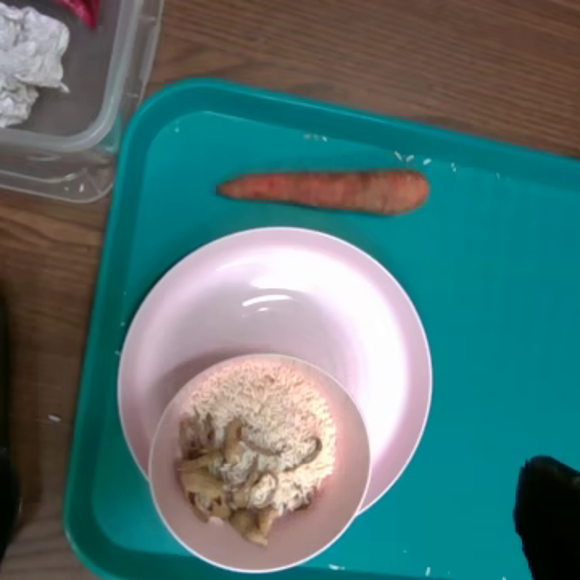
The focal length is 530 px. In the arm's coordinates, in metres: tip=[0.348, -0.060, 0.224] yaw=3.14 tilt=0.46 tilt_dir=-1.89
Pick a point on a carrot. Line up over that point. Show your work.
Carrot: at (387, 192)
Spot straight below the gripper: (209, 340)
Gap right in the picture ≈ 0.100 m
Gap up in the picture ≈ 0.088 m
Picture right, in the arm's axes = (cos(yaw), sin(yaw)) = (cos(3.14), sin(3.14)) = (-1.000, 0.002)
Picture up, in the arm's axes = (-sin(yaw), cos(yaw)) = (-0.002, -1.000)
Move = gap right × picture right + gap up × picture up = 0.100 × (-1.000, 0.002) + 0.088 × (-0.002, -1.000) = (-0.100, -0.088) m
Target = tip + move = (0.348, -0.060) + (-0.100, -0.088) = (0.248, -0.148) m
Distance to move = √((-0.100)² + (-0.088)²) = 0.133 m
Already lined up (within 0.02 m)? 0.133 ≥ 0.02, so no
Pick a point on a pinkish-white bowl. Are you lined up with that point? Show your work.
Pinkish-white bowl: at (305, 532)
Spot straight below the gripper: (209, 340)
Gap right in the picture ≈ 0.054 m
Gap up in the picture ≈ -0.108 m
Picture right, in the arm's axes = (cos(yaw), sin(yaw)) = (cos(3.14), sin(3.14)) = (-1.000, 0.002)
Picture up, in the arm's axes = (-sin(yaw), cos(yaw)) = (-0.002, -1.000)
Move = gap right × picture right + gap up × picture up = 0.054 × (-1.000, 0.002) + (-0.108) × (-0.002, -1.000) = (-0.054, 0.108) m
Target = tip + move = (0.348, -0.060) + (-0.054, 0.108) = (0.294, 0.048) m
Distance to move = √((-0.054)² + 0.108²) = 0.121 m
Lined up (within 0.02 m)? 0.121 ≥ 0.02, so no
